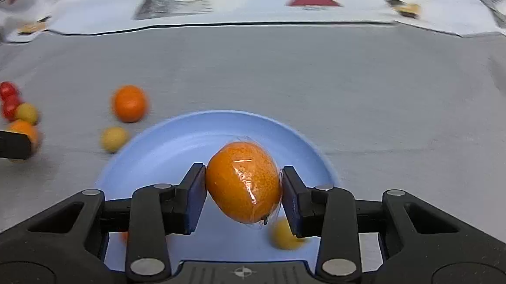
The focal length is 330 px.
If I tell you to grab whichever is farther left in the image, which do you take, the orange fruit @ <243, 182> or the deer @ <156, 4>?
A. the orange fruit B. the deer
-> B
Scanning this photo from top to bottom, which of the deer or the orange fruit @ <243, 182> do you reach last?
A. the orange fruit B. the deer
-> A
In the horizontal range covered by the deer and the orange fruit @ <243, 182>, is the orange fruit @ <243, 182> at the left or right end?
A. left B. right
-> B
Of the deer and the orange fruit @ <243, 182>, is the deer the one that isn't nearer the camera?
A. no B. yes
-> B
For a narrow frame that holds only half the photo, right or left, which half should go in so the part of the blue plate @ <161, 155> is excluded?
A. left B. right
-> B
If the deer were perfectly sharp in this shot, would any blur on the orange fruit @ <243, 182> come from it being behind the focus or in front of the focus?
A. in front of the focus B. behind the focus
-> A
